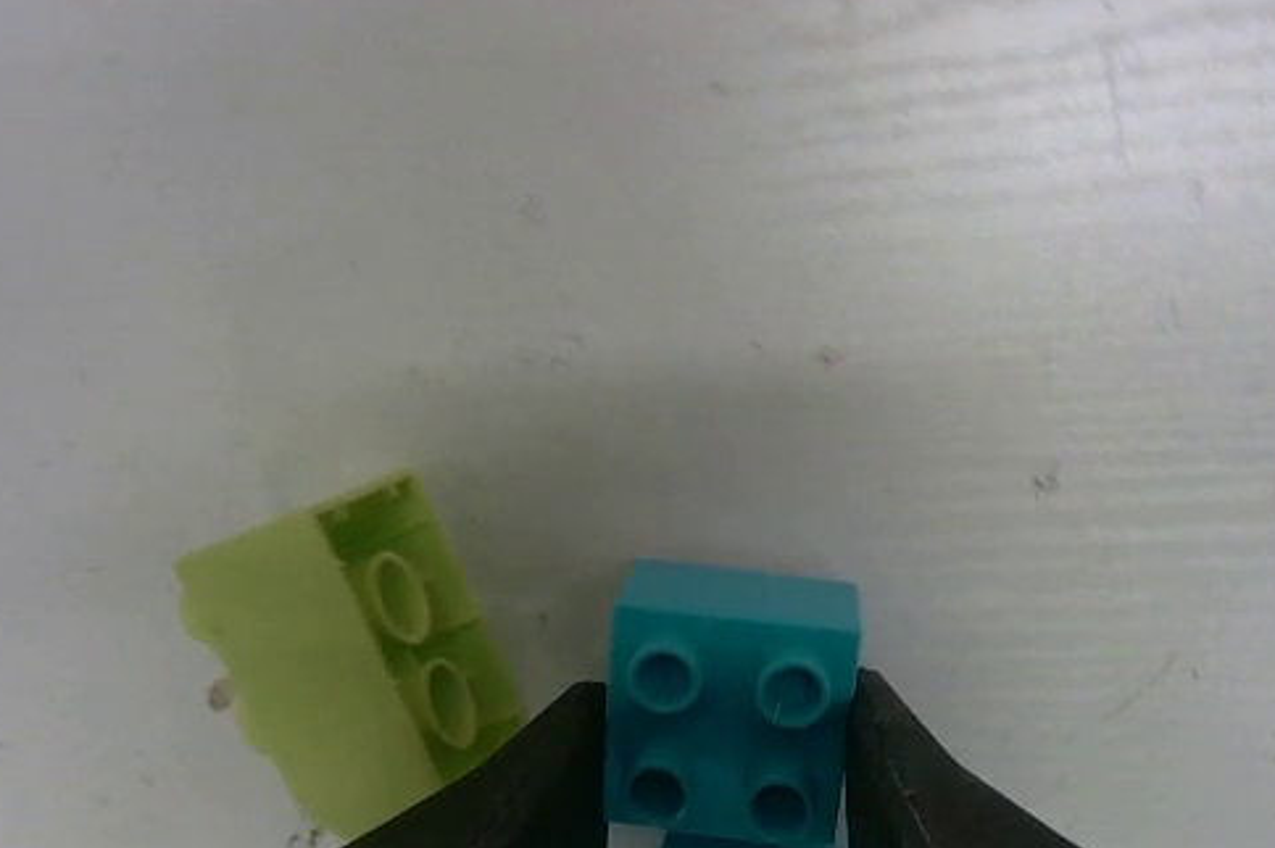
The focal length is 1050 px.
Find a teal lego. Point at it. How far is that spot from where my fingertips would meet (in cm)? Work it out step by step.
Where the fingertips would meet: pixel (730, 698), depth ≈ 14.9 cm
Teal lego: pixel (736, 662), depth ≈ 12.7 cm
Ahead = object depth - fingertip depth = 12.7 - 14.9 = -2.2 cm
Right of the fingertips ≈ 0.2 cm
Down from the fingertips ≈ -0.7 cm
Total distance = sqrt(ahead^2 + right^2 + down^2) = sqrt((-2.2)^2 + 0.2^2 + (-0.7)^2) = 2.3 cm
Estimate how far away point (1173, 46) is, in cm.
13.0
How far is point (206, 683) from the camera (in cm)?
16.1
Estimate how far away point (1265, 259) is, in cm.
13.5
